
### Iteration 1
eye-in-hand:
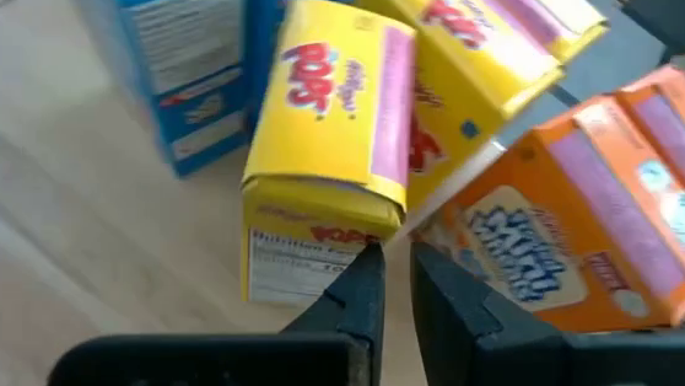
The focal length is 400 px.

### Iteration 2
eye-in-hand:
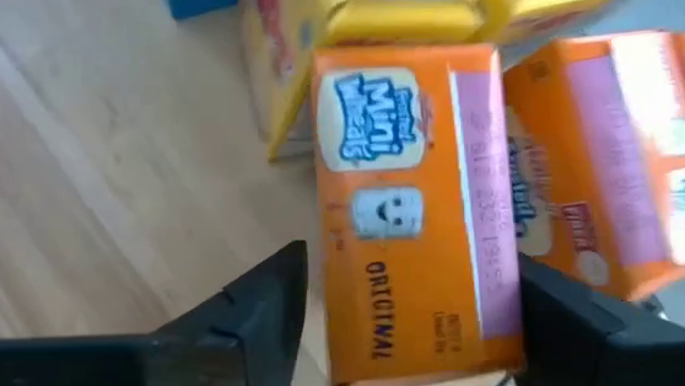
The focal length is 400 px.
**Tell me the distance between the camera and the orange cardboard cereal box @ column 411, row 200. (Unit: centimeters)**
7.7 cm

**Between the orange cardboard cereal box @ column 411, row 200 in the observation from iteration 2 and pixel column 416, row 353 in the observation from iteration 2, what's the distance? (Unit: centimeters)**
2.9 cm

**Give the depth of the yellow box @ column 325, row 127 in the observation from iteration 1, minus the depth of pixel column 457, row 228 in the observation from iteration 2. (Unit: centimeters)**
2.4 cm

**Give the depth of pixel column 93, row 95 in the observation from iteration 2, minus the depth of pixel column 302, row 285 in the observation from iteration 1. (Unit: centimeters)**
7.8 cm

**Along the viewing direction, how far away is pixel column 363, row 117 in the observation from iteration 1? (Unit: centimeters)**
10.4 cm

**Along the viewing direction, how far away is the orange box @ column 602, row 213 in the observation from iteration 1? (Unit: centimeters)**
11.8 cm

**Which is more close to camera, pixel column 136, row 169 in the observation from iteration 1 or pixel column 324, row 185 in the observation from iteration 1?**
Pixel column 324, row 185 in the observation from iteration 1

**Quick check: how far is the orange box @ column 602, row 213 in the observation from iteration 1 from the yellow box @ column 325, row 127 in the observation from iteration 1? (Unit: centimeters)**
8.9 cm

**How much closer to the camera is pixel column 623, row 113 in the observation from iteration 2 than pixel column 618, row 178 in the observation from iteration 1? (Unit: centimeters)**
2.1 cm

